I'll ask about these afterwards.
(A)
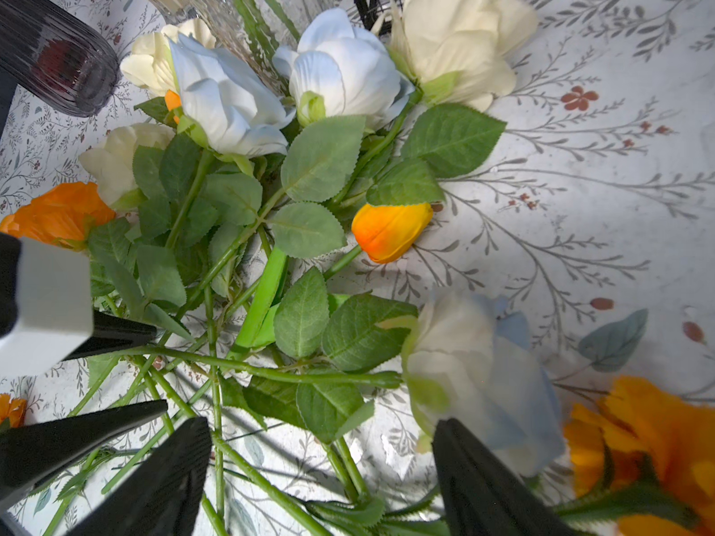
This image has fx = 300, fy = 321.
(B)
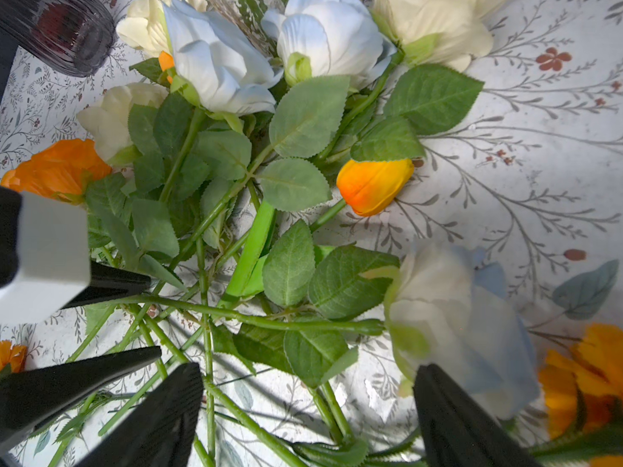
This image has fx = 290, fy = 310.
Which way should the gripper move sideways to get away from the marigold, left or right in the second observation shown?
Right
